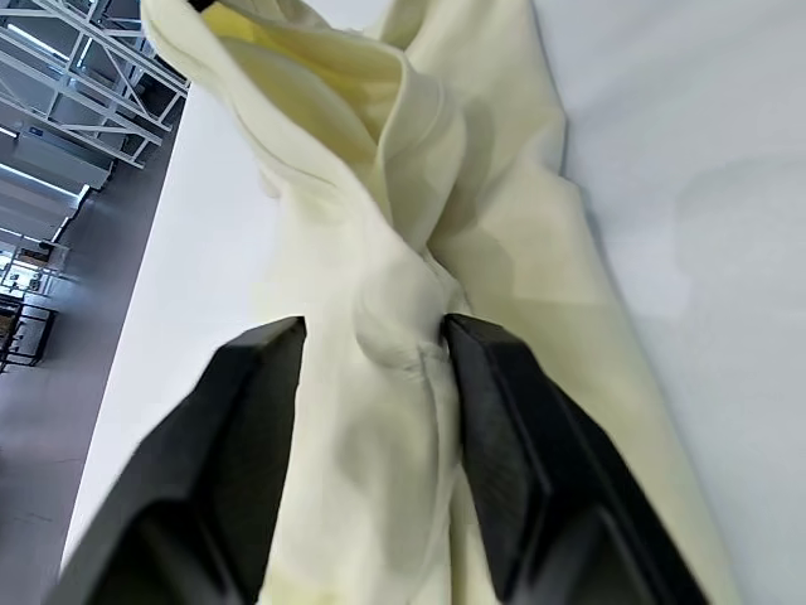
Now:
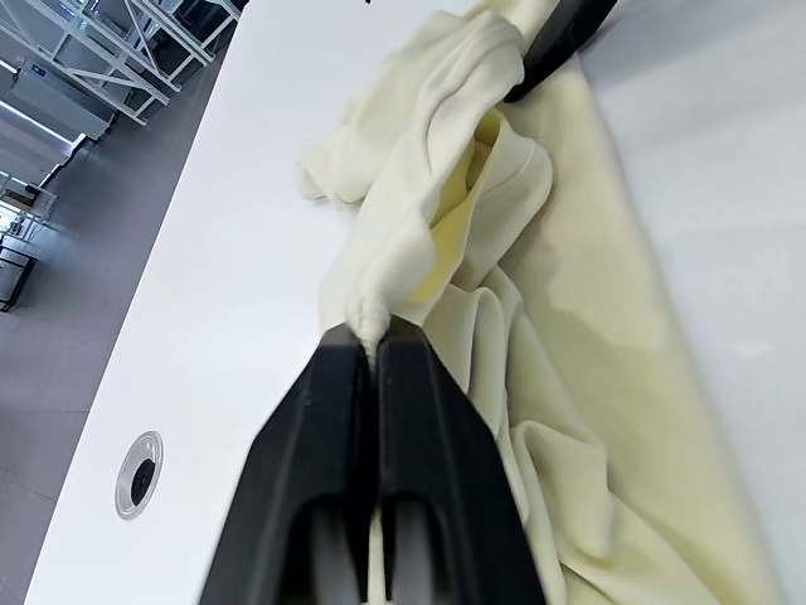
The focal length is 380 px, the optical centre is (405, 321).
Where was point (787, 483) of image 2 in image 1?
[748, 459]
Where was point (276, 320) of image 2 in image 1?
hidden
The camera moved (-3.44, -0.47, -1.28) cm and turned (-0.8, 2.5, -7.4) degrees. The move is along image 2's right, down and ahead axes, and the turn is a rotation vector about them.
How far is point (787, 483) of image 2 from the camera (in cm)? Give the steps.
In image 1: (748, 459)
Lens distortion: small
With the camera's turn undone = (748, 459) rotated by (0.8, -2.5, 7.4) degrees = (698, 488)
Disparity in x = 698 - 787 = -89 px
Pixels from centre = 698 - 405 = 293 px
Depth = (focal length * move right - pixels from centre * move ahead) / disparity = (380 * (-3.44) - 293 * (-1.28)) / (-89) = (-1307.2 - (-375.04)) / (-89) = -932.16 / (-89) = 10.5 cm
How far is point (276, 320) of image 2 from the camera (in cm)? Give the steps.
In image 1: hidden, so can't triangulate
Estimated depth ~ 27.4 cm
